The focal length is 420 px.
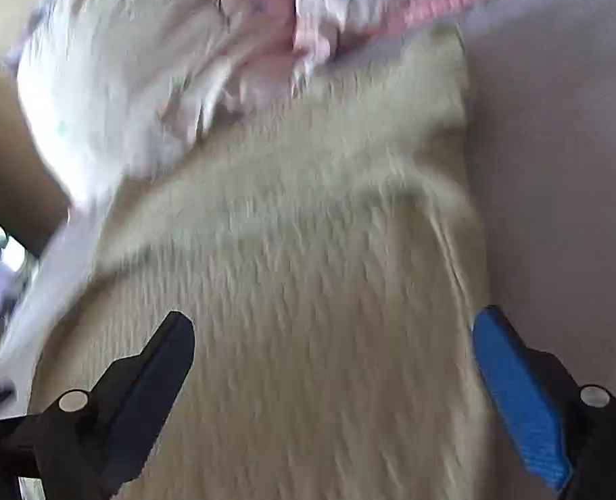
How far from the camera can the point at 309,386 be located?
210 millimetres

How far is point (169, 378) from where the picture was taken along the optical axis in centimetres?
9.6

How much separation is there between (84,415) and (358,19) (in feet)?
1.322

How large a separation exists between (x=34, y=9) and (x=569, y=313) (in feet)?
2.809

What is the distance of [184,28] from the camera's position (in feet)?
1.332

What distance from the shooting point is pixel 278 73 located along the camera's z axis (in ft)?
1.398

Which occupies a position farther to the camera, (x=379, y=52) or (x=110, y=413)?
(x=379, y=52)

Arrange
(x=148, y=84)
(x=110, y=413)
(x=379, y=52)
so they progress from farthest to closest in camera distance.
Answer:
(x=148, y=84)
(x=379, y=52)
(x=110, y=413)

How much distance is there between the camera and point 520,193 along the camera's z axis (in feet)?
0.655

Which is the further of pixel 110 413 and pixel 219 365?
pixel 219 365

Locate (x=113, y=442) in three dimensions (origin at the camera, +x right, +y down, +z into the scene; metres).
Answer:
(-0.038, 0.038, 0.069)

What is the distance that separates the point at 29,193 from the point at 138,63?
76.0 cm

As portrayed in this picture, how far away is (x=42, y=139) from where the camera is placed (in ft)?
1.934

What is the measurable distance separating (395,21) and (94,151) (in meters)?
0.445

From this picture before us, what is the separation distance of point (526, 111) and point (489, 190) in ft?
0.223

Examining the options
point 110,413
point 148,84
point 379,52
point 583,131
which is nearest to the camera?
point 110,413

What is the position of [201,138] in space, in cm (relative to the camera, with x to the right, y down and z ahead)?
(-13.4, -13.6, 49.6)

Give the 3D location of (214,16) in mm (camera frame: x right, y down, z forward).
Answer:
(-108, -253, 398)

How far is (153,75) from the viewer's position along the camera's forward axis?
44.2 cm

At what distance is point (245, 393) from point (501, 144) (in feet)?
0.701

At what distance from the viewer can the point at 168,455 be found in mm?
237

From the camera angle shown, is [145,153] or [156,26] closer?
[156,26]

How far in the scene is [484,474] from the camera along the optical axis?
0.425 ft
